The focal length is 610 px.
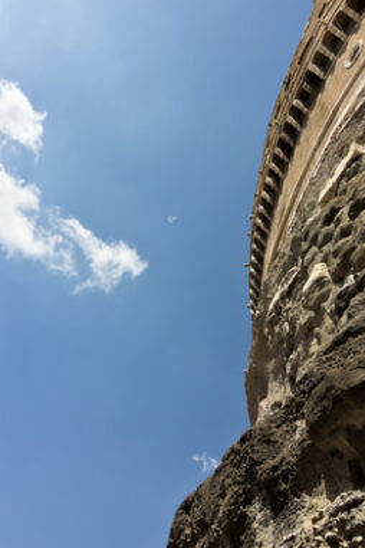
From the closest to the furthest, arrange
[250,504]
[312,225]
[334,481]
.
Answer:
1. [334,481]
2. [250,504]
3. [312,225]

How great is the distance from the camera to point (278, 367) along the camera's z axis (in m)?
8.67

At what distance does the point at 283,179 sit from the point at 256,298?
10.3ft

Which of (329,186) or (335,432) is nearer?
(335,432)

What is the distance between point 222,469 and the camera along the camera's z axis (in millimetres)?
7627

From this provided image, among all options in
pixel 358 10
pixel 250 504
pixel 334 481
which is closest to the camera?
pixel 334 481

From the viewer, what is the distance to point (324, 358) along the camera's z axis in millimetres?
6086

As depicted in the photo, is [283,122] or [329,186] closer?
[329,186]

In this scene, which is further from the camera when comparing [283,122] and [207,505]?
[283,122]

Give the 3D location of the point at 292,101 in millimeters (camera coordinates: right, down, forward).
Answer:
(2328, -3665, 12773)

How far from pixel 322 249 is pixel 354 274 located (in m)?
1.13

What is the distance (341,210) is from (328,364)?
2.58m

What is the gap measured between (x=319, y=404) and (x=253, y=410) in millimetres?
4759

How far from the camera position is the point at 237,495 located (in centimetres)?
689

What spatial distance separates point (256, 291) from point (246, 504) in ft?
28.0

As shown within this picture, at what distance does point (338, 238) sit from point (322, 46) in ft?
20.3

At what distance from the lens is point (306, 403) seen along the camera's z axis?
231 inches

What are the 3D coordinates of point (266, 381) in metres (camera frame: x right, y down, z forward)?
(1.25, 1.57, 9.33)

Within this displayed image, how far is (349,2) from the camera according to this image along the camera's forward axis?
461 inches

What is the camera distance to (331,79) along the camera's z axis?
11.7 meters

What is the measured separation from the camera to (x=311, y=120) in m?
12.1

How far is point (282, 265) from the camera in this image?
9498mm

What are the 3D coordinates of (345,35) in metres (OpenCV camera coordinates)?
(3.22, -4.72, 11.82)
